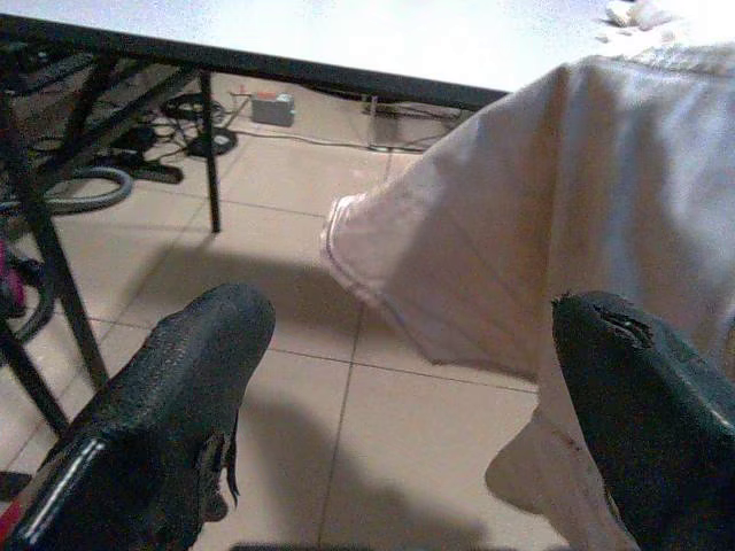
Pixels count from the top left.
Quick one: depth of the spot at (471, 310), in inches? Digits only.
14.5
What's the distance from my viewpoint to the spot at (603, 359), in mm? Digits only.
80
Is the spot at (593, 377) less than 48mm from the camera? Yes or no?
No.
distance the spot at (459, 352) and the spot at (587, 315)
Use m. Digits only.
0.315
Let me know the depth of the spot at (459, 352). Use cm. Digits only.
39.5
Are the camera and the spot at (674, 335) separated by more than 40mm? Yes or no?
Yes.
